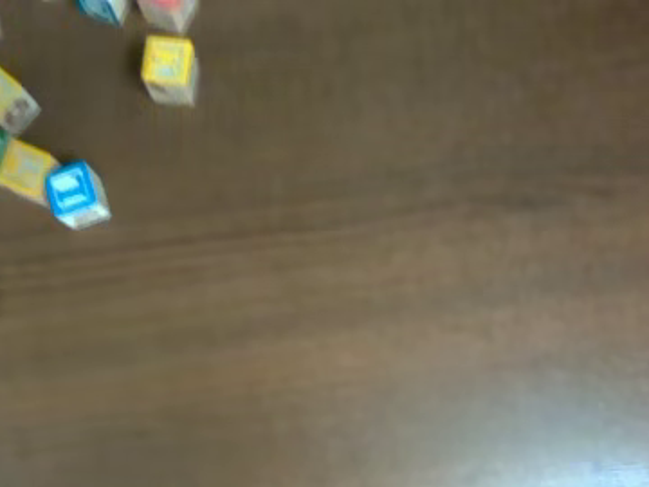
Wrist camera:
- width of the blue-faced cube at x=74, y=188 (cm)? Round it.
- 3cm
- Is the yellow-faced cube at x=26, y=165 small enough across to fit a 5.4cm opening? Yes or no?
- yes
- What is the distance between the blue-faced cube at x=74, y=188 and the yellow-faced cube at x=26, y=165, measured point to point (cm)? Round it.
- 4cm
